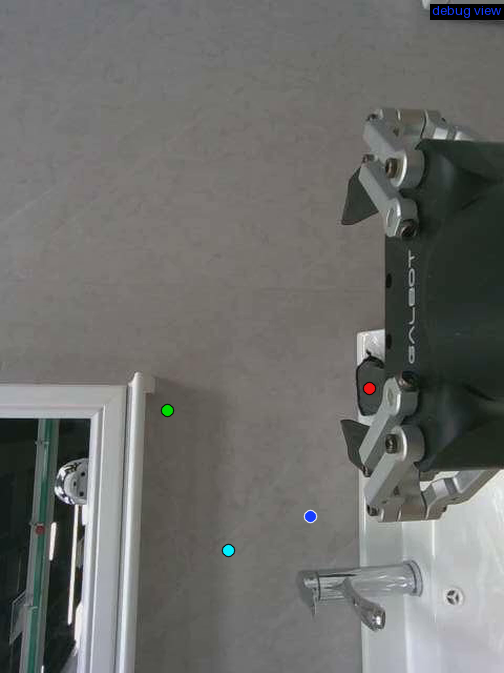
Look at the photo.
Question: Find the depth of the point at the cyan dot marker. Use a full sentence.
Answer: The distance between the lens and the point at the cyan dot marker is 0.697m.

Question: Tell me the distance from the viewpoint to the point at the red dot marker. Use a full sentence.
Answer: The estimated depth of the point at the red dot marker from the camera is 0.688m.

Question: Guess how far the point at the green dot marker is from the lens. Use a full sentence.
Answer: The depth of the point at the green dot marker is 0.718m.

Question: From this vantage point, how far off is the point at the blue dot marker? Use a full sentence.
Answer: In camera coordinates, the point at the blue dot marker has a depth of 0.718m.

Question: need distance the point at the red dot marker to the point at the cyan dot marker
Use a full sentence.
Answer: The point at the red dot marker and the point at the cyan dot marker sit about 0.365m from each other.

